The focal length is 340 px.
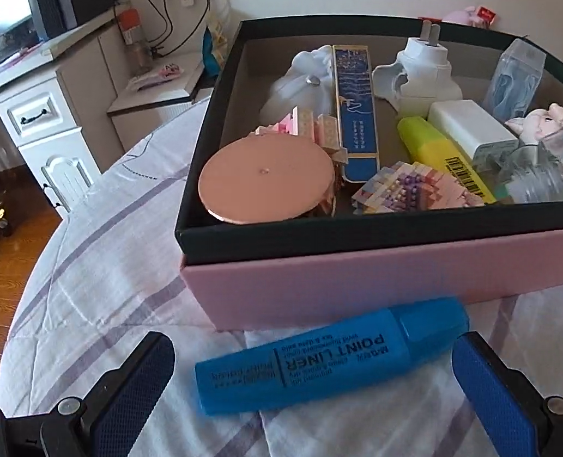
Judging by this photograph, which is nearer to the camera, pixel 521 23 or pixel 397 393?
pixel 397 393

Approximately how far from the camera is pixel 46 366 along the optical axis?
116 millimetres

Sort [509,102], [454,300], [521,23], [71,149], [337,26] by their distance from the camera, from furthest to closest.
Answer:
[521,23], [71,149], [337,26], [509,102], [454,300]

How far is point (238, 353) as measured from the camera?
0.363 feet

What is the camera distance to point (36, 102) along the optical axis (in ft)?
2.33

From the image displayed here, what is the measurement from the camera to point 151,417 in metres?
0.10

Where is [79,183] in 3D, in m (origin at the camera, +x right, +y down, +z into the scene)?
(-0.663, -0.151, 0.951)

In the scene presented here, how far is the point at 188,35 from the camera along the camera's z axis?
1.08m

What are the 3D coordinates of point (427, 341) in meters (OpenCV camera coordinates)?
(0.050, 0.040, 0.104)

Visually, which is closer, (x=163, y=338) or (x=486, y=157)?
(x=163, y=338)

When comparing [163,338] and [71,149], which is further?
[71,149]

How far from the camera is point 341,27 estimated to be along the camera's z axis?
0.24 metres

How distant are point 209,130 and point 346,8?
121.0 centimetres

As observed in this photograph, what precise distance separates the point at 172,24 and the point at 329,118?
123.5 cm

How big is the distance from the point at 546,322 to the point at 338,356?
0.10m

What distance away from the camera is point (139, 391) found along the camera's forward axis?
83mm

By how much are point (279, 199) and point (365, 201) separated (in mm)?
49

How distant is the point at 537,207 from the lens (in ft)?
0.28

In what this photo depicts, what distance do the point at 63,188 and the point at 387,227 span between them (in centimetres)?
117.1

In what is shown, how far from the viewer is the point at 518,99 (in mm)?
177

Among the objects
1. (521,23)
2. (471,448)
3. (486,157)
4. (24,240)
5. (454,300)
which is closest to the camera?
(471,448)

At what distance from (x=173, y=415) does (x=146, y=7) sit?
1336 millimetres

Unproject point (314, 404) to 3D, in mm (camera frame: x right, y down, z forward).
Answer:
(10, 61, 105)
